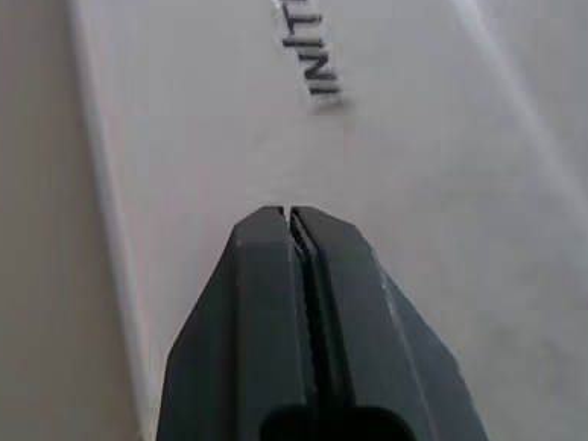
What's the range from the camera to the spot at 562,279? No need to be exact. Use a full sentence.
The camera's distance to the spot at 562,279 comes out to 0.11 m.
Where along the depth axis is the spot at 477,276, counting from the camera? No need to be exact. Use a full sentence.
Measured from the camera, the spot at 477,276 is 0.11 m away.
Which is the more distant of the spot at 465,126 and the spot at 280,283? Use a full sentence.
Seen from the camera, of the spot at 465,126 and the spot at 280,283 the further one is the spot at 465,126.
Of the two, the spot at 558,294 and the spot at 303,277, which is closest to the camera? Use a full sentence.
Looking at the spot at 558,294 and the spot at 303,277, the camera sits closer to the spot at 303,277.
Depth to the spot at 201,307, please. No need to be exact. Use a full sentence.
Along the camera's viewing axis, the spot at 201,307 is 0.07 m out.
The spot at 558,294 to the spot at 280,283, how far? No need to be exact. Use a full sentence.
The spot at 558,294 and the spot at 280,283 are 0.06 m apart.
